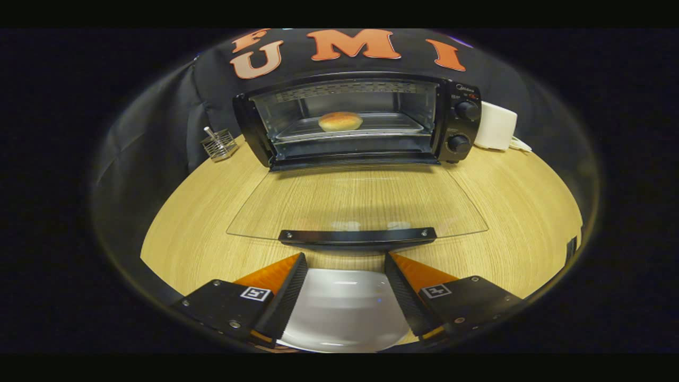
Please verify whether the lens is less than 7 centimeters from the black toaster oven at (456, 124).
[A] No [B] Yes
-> A
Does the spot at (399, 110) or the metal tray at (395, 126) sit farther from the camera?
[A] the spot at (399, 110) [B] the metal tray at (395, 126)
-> A
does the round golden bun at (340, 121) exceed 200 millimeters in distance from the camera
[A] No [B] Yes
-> B
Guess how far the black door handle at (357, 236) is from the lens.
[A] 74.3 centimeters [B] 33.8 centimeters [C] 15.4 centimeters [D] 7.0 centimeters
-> C
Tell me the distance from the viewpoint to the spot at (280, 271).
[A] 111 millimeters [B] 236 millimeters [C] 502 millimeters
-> A
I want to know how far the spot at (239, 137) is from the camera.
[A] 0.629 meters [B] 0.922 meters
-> A
